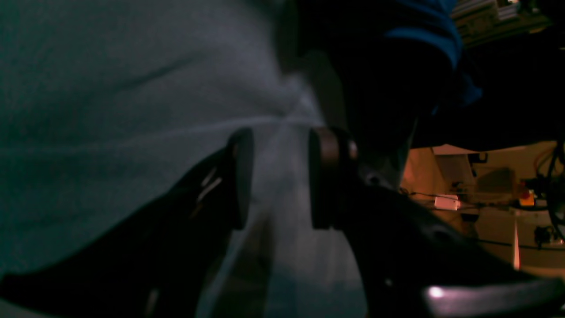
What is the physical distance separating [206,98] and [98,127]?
0.143 ft

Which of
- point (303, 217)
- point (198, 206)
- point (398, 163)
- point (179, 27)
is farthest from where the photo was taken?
point (398, 163)

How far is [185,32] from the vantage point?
0.345 feet

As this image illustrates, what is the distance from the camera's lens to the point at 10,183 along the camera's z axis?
0.070 meters

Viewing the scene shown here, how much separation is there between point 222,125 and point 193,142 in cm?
1.7

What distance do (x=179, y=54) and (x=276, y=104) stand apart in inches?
2.21

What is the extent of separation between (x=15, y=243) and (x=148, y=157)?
45 millimetres

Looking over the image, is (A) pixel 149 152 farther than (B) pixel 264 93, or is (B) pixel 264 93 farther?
(B) pixel 264 93

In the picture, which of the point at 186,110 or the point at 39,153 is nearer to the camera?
the point at 39,153

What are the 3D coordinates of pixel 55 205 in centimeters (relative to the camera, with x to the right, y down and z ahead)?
(-7.5, 1.4, 7.7)

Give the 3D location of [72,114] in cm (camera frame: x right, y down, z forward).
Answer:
(-7.3, -1.6, 8.0)

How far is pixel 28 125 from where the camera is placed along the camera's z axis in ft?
0.238

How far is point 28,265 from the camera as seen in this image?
7.2 centimetres

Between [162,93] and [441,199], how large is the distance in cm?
225.7

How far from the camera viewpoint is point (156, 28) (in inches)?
3.83

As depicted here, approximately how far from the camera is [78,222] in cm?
8.0

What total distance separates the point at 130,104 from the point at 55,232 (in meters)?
0.050

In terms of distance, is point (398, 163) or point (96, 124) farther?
point (398, 163)

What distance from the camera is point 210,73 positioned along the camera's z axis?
0.372 feet

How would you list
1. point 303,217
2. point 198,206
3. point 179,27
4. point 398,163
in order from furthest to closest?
point 398,163 → point 303,217 → point 179,27 → point 198,206

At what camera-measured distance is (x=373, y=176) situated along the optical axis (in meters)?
0.083

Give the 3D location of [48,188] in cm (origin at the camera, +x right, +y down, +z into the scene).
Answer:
(-7.7, 0.9, 7.6)

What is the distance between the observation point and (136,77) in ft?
0.304
